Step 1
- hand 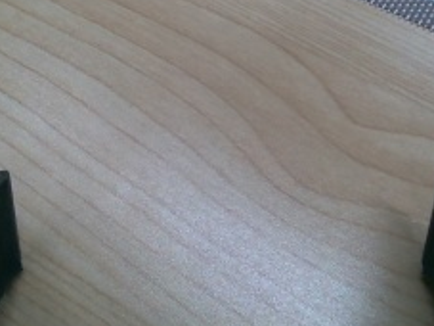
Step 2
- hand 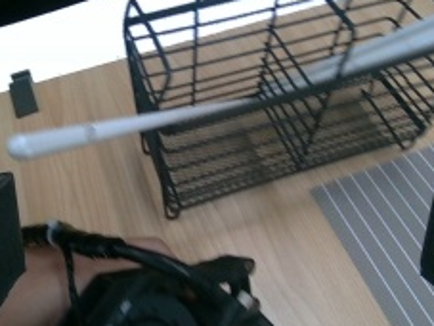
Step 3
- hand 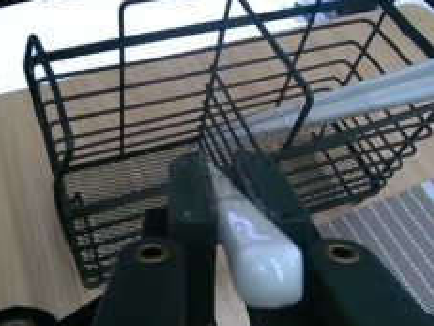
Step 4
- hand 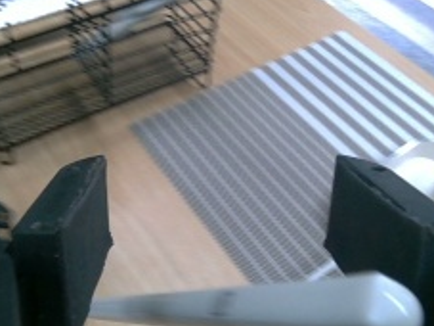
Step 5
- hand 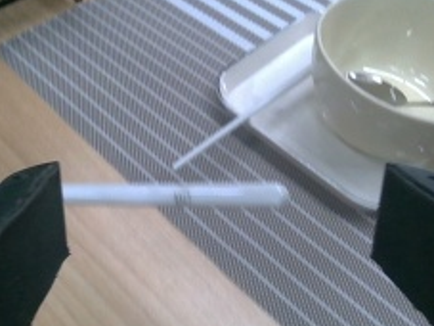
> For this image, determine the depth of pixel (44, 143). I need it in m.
It's about 0.276m away.
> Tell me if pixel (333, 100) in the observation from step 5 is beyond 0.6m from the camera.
Nope.
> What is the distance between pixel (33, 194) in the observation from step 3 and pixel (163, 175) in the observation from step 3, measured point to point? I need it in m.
About 0.093m, straight-line.
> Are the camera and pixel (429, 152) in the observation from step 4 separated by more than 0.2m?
Yep.
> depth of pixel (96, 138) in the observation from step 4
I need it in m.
Close to 0.363m.
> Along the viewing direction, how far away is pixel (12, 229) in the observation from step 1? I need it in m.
Estimated at 0.078m.
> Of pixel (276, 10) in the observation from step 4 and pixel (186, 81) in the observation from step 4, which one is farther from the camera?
That's pixel (276, 10) in the observation from step 4.
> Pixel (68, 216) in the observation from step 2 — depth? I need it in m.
Depth: 0.306m.
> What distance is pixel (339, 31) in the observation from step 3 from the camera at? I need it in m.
0.442m, roughly.
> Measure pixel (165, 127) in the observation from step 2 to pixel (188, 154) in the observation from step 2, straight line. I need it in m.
0.135m
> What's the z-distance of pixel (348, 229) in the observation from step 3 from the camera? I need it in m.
Roughly 0.307m from the viewpoint.
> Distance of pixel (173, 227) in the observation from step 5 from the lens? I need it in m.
That's 0.248m.
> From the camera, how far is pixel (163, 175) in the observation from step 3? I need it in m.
Its depth is about 0.306m.
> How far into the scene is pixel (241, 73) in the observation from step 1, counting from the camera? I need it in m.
It's about 0.122m away.
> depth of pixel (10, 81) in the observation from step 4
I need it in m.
Around 0.386m.
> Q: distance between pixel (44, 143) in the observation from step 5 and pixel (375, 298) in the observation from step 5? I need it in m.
Somewhere around 0.226m.
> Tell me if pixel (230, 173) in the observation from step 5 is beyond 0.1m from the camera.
Yep.
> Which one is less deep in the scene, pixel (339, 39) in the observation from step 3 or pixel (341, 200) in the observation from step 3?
Pixel (341, 200) in the observation from step 3 is nearer.
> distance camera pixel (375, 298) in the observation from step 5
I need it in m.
I'd say 0.235m.
